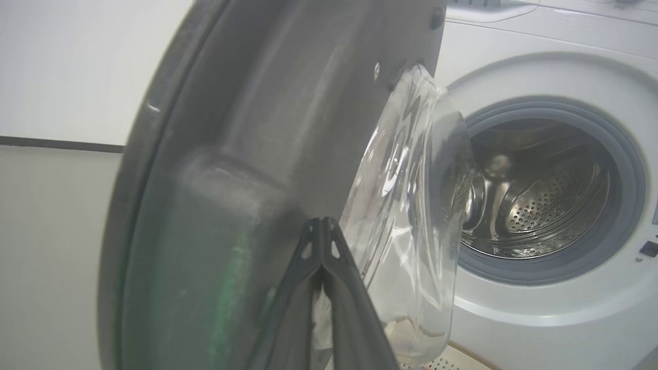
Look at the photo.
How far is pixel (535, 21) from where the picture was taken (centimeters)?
34.7 cm.

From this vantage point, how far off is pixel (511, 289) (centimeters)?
48.6 cm.

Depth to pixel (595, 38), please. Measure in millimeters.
321 mm.

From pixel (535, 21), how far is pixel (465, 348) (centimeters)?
61.0 cm.

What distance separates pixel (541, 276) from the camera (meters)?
0.450 m.

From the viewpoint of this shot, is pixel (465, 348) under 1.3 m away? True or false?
True.

